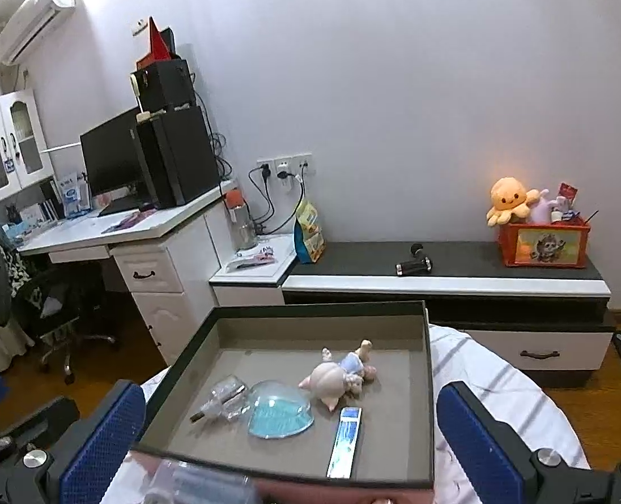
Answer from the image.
Of the two, the surface at (563,336) and the surface at (90,398), which is closest to the camera? Answer in a sentence.

In this photo, of the surface at (563,336) and the surface at (90,398), the one closer to the camera is the surface at (563,336).

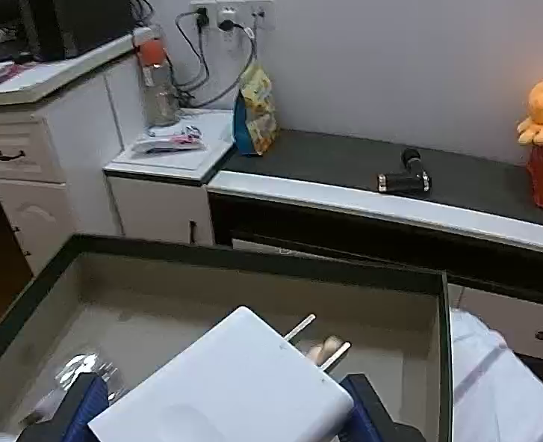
Of the two, the surface at (533,94) and the surface at (312,404), which is closest to the camera? Answer in a sentence.

In this photo, of the surface at (533,94) and the surface at (312,404), the one closer to the camera is the surface at (312,404).

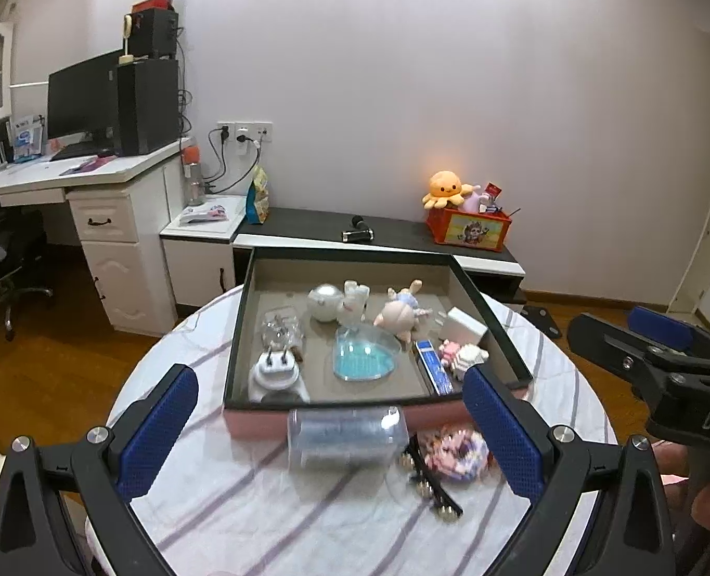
Of the two, the surface at (199,39) and the surface at (254,464), which is closest to the camera? Answer in a sentence.

In this photo, of the surface at (199,39) and the surface at (254,464), the one closer to the camera is the surface at (254,464).

